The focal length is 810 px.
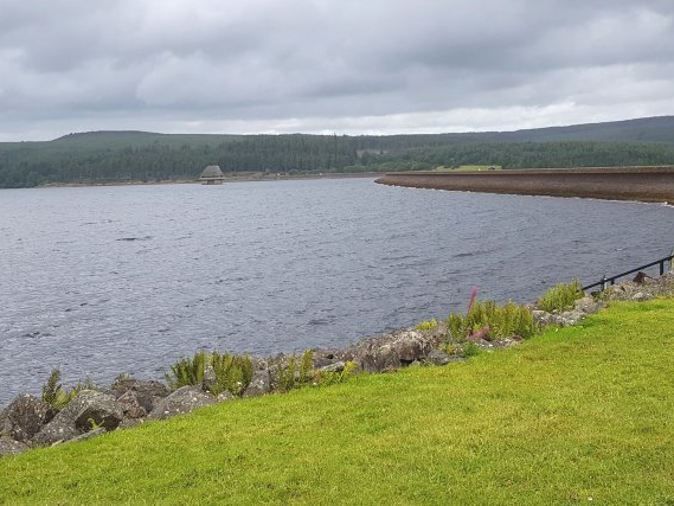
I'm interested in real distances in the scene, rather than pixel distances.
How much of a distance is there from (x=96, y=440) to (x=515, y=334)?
8076mm

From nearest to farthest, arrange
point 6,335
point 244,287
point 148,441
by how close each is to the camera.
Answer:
1. point 148,441
2. point 6,335
3. point 244,287

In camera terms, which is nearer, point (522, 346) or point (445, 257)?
point (522, 346)

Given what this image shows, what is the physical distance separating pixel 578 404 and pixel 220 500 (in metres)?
4.81

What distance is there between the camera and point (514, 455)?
8660mm

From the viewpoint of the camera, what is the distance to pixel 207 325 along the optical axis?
31.3 m

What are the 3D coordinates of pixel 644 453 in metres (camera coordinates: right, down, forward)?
(3.23, 2.10, 8.52)

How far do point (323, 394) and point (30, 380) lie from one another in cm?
1474

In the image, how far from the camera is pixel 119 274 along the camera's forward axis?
49.7 metres

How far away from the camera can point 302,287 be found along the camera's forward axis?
40222mm

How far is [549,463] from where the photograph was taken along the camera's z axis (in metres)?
8.38

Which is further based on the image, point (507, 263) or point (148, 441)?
point (507, 263)

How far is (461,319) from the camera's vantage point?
1626cm

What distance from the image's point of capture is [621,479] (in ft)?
26.0

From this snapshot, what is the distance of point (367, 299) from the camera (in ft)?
115

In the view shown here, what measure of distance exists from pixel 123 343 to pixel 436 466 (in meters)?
21.6

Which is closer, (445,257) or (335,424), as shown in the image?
(335,424)

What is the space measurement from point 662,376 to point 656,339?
246 cm

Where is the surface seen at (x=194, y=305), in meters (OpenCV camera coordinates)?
(-6.39, 2.35, 36.58)

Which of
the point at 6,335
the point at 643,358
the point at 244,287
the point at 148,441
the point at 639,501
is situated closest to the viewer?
the point at 639,501

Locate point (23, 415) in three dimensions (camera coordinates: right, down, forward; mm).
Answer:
(-4808, 2487, 12471)

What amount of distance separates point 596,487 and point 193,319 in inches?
1037

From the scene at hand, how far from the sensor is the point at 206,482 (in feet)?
27.7
